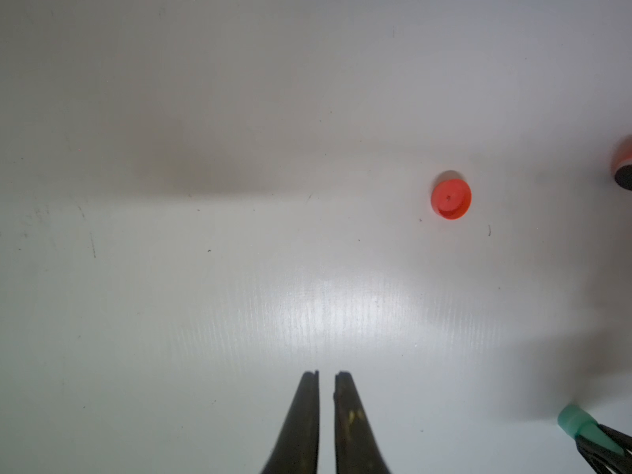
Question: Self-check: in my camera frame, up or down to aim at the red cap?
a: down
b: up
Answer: b

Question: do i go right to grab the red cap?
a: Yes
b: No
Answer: a

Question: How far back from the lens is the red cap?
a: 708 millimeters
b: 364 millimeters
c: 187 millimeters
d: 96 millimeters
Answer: c

